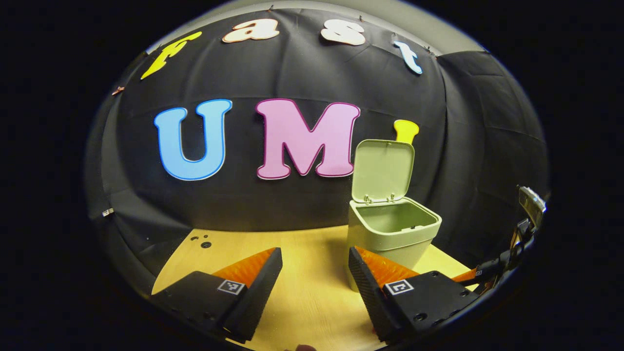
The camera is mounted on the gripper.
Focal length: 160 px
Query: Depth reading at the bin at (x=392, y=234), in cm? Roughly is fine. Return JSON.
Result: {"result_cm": 25}
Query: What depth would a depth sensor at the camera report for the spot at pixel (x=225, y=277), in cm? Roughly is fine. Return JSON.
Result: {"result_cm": 8}
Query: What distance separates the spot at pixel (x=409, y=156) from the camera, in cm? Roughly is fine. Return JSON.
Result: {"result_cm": 41}
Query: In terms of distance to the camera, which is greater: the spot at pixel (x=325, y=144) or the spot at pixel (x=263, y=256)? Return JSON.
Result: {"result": "spot at pixel (x=325, y=144)"}
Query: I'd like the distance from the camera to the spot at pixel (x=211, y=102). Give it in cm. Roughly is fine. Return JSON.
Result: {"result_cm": 37}
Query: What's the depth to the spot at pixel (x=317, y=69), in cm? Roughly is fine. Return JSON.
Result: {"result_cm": 43}
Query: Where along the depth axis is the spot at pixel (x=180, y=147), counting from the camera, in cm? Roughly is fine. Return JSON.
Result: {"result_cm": 39}
